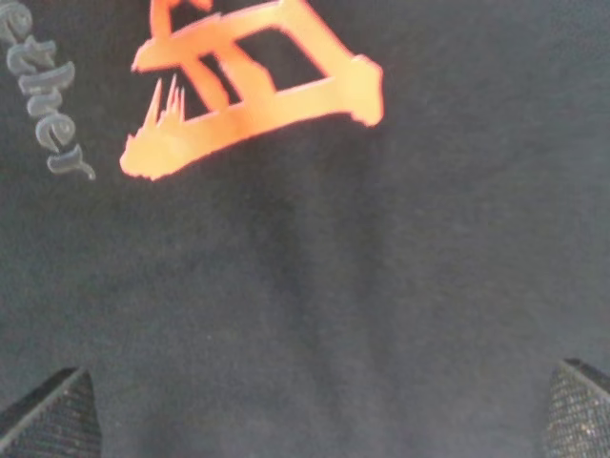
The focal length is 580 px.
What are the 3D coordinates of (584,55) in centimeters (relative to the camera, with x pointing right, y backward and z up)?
(7.1, -15.0, 4.5)

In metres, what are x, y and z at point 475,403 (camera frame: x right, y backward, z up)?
(0.052, -0.180, -0.053)

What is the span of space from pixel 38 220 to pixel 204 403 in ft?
0.239

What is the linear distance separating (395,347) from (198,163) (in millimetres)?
79

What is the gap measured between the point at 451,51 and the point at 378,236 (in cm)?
5.3

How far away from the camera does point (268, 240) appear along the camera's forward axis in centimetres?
16.8

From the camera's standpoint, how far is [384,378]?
6.99 inches

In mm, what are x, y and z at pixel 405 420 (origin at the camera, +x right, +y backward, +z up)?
(31, -181, -59)

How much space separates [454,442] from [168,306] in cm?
9.8

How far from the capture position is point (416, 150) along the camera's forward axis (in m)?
0.159

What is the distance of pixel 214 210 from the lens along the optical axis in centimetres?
16.6

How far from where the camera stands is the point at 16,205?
16.7 centimetres

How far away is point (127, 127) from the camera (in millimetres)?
162

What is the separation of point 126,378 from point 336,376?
0.064 metres

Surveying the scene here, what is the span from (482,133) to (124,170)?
0.099 meters

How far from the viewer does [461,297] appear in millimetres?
171

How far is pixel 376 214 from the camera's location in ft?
0.539

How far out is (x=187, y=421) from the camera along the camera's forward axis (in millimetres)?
180
